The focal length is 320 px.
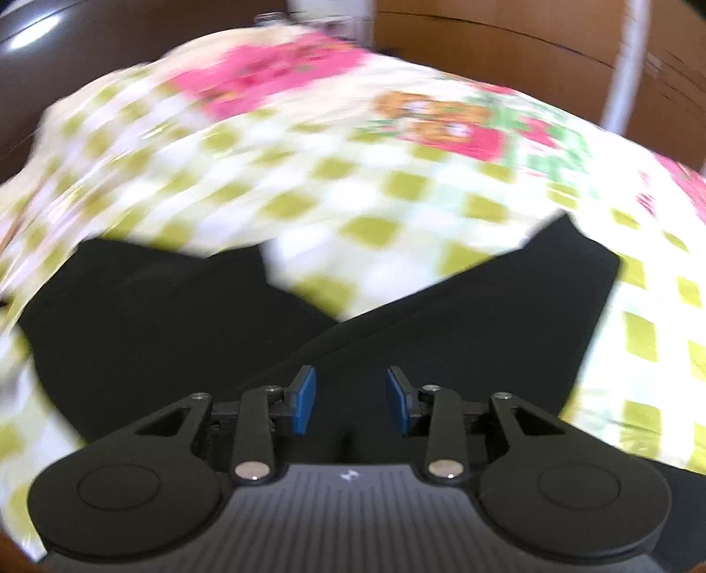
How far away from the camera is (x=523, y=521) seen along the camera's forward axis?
0.127ft

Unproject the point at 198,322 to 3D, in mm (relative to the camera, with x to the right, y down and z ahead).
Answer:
(-110, 22, 226)

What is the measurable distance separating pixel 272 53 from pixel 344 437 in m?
1.006

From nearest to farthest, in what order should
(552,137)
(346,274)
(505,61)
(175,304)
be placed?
(175,304), (346,274), (552,137), (505,61)

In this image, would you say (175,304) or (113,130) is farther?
(113,130)

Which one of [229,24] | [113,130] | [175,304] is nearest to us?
[175,304]

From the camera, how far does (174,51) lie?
24.74 inches

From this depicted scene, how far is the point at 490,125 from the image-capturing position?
56.5 cm

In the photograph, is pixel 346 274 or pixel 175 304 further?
pixel 346 274

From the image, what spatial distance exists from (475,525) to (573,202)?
0.498 meters

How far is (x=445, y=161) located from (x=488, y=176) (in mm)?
71

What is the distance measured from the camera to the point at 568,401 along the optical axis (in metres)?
0.213

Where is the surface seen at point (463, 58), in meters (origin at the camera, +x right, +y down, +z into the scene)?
(0.750, -1.504, 1.611)

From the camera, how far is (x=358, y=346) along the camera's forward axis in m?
0.234

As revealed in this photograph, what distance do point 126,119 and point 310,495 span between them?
29.90 inches

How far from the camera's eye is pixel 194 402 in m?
0.080

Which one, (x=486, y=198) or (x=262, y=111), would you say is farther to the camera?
(x=262, y=111)

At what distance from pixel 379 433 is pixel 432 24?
7.620 feet

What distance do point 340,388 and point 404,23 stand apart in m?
2.350

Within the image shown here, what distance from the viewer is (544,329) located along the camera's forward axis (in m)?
0.241

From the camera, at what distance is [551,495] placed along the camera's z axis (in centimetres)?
4.3

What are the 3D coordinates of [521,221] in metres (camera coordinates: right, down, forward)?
(0.219, -0.090, 0.365)

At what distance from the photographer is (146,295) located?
278 mm
